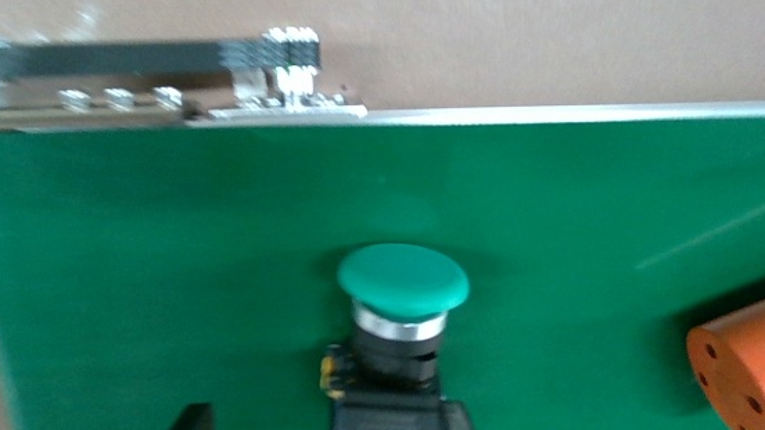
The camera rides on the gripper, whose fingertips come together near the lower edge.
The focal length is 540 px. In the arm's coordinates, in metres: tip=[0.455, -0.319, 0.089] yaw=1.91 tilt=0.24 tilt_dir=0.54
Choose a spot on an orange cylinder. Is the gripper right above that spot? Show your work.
Orange cylinder: pixel (746, 351)
Where the gripper would land: (327, 412)
Offset right in the image: about 0.134 m
Offset up in the image: about 0.016 m
Image right, in the arm's axes = (cos(yaw), sin(yaw)) = (cos(1.91), sin(1.91)) = (-0.333, 0.943)
Image up, in the arm's axes = (-sin(yaw), cos(yaw)) = (-0.943, -0.333)
Move = offset right * image right + offset up * image up = 0.134 * (-0.333, 0.943) + 0.016 * (-0.943, -0.333) = (-0.060, 0.121) m
Target = tip + move = (0.455, -0.319) + (-0.060, 0.121) = (0.395, -0.198) m
Distance to move = sqrt((-0.060)^2 + 0.121^2) = 0.135 m
Lined up (within 0.02 m)? 0.135 >= 0.02, so no
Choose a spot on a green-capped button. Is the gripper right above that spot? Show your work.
Green-capped button: pixel (406, 282)
Where the gripper would land: (327, 412)
Offset right in the image: about 0.026 m
Offset up in the image: about 0.042 m
Image right, in the arm's axes = (cos(yaw), sin(yaw)) = (cos(1.91), sin(1.91)) = (-0.333, 0.943)
Image up, in the arm's axes = (-sin(yaw), cos(yaw)) = (-0.943, -0.333)
Move = offset right * image right + offset up * image up = 0.026 * (-0.333, 0.943) + 0.042 * (-0.943, -0.333) = (-0.048, 0.011) m
Target = tip + move = (0.455, -0.319) + (-0.048, 0.011) = (0.407, -0.308) m
Distance to move = sqrt((-0.048)^2 + 0.011^2) = 0.049 m
Lined up (within 0.02 m)? 0.049 >= 0.02, so no
